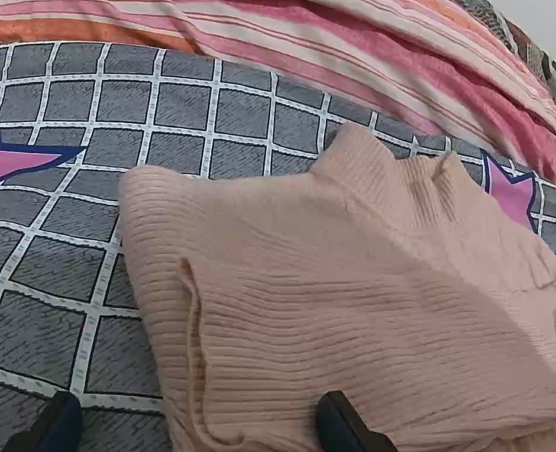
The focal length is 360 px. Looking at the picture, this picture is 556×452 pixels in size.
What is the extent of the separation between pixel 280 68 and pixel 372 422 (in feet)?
0.847

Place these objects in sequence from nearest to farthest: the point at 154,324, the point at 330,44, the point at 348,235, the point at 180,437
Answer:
the point at 180,437, the point at 154,324, the point at 348,235, the point at 330,44

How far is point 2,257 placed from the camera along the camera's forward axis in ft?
0.411

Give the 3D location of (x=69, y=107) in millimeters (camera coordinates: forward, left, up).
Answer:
(224, 143, 93)

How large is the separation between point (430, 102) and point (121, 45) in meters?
0.260

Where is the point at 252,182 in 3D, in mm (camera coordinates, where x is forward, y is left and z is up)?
(218, 15, 26)

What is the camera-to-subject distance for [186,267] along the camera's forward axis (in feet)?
0.384

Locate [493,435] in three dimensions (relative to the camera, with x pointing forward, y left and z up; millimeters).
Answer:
(105, -88, -71)

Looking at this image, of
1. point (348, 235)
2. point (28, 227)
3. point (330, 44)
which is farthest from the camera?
point (330, 44)

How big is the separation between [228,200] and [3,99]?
206 millimetres

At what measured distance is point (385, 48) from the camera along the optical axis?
286mm

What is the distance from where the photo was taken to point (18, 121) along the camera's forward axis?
21.4 cm

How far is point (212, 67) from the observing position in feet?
0.805

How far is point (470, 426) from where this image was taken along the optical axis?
10.4 centimetres

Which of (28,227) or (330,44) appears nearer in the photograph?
(28,227)

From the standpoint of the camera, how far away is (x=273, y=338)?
0.361 feet

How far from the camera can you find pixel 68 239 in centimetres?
14.9

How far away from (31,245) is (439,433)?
0.602 ft

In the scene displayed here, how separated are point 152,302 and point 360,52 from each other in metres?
0.273

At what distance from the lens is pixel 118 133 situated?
229 mm

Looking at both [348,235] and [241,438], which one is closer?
[241,438]

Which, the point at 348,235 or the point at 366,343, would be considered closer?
the point at 366,343

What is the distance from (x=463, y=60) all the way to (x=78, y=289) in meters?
0.358
